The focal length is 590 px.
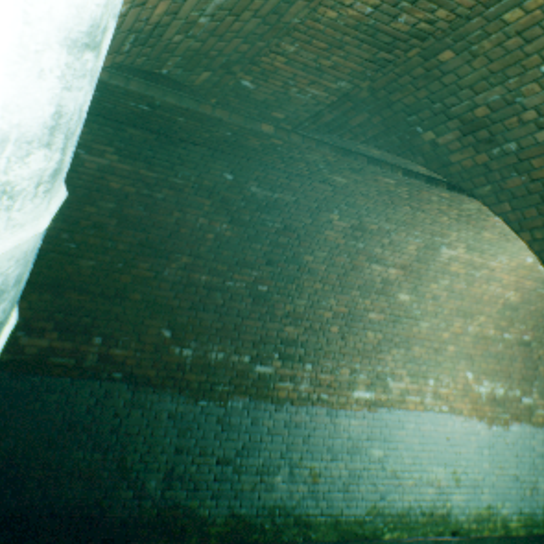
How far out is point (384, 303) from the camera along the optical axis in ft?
28.8

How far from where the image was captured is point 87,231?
6.97m

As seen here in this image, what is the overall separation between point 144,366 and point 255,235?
2.01 m

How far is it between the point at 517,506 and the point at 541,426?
133cm

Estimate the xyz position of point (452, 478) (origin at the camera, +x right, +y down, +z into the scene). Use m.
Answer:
(2.78, 3.01, 9.43)

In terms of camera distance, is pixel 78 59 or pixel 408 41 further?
pixel 408 41

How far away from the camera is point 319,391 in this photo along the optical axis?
854 centimetres

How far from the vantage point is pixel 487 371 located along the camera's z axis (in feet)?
32.4

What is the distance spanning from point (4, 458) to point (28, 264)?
644cm

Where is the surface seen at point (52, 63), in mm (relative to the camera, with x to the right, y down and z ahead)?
(-307, -297, 823)

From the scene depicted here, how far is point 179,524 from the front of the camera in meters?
7.62

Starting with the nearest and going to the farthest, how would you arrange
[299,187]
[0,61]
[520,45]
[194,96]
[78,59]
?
[0,61], [78,59], [520,45], [194,96], [299,187]

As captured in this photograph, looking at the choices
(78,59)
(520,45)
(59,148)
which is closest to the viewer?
(78,59)

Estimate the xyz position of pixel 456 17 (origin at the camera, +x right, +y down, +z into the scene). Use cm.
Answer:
(120, -166, 352)

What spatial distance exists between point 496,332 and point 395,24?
725 centimetres

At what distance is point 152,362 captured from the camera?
24.8 feet

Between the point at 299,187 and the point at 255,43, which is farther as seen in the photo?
the point at 299,187

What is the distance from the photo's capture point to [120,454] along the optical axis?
7.38 m

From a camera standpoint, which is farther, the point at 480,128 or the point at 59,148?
the point at 480,128

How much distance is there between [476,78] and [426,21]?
65cm

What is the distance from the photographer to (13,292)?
44.1 inches

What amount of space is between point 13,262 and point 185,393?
22.6 ft

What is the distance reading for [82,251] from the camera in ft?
23.1
